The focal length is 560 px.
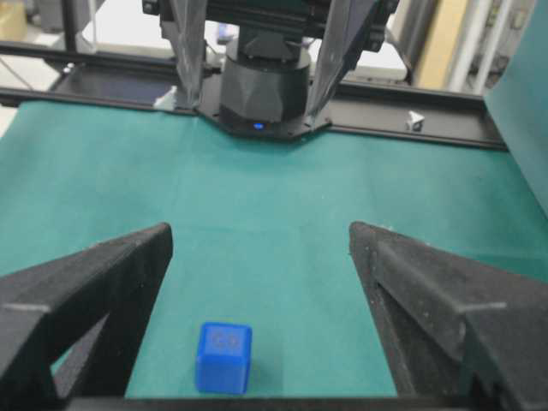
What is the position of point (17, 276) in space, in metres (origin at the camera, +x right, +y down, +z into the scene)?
(-0.047, 0.012, 0.103)

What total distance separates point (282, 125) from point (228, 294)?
27.7cm

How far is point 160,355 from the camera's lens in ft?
1.369

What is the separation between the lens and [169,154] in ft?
2.095

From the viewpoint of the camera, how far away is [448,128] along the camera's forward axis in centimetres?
75.8

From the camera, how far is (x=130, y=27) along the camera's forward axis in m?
0.950

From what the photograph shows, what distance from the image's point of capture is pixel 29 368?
81mm

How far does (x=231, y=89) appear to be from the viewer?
0.685 meters

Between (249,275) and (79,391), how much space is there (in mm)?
389

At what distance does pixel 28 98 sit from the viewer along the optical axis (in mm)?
688

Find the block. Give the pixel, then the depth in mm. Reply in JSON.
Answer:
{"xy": [223, 355], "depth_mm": 381}

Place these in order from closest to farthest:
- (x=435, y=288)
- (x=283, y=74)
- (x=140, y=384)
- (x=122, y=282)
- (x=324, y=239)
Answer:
(x=435, y=288) < (x=122, y=282) < (x=140, y=384) < (x=324, y=239) < (x=283, y=74)

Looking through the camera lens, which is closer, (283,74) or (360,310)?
(360,310)

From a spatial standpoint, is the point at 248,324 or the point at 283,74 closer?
the point at 248,324

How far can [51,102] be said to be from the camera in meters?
0.689

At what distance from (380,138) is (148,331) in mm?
421

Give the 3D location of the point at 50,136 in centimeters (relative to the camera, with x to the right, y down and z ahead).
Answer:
(-24.6, -8.7, 62.7)

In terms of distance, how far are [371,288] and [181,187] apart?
0.470 meters
